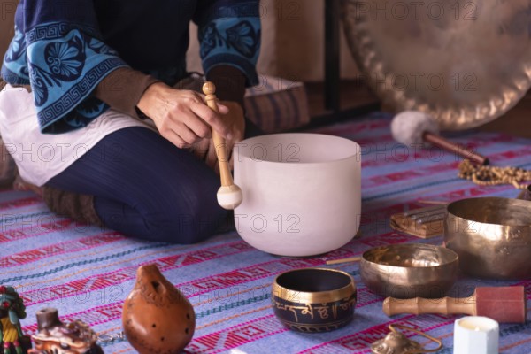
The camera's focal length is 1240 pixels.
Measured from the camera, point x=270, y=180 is 2.0 m away.
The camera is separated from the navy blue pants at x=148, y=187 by 2.1 m.
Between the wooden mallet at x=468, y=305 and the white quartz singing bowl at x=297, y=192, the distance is 0.3 m.
